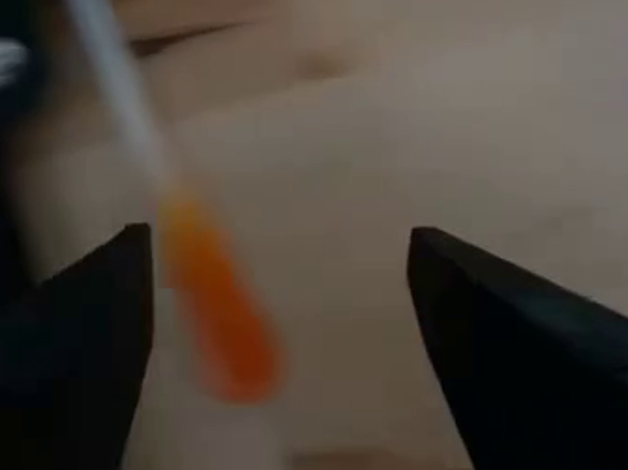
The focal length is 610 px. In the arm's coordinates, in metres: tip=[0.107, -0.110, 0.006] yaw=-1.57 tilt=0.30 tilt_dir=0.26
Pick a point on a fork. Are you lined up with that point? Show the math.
Fork: at (194, 285)
Spot straight below the gripper: (292, 223)
Offset right in the image: about -0.024 m
Offset up in the image: about -0.016 m
Image right, in the arm's axes = (cos(yaw), sin(yaw)) = (cos(-1.57), sin(-1.57)) = (0.001, -1.000)
Image up, in the arm's axes = (-sin(yaw), cos(yaw)) = (1.000, 0.001)
Move = offset right * image right + offset up * image up = -0.024 * (0.001, -1.000) + (-0.016) * (1.000, 0.001) = (-0.016, 0.024) m
Target = tip + move = (0.107, -0.110) + (-0.016, 0.024) = (0.091, -0.086) m
Distance to move = sqrt((-0.016)^2 + 0.024^2) = 0.029 m
Lined up (within 0.02 m)? 0.029 >= 0.02, so no
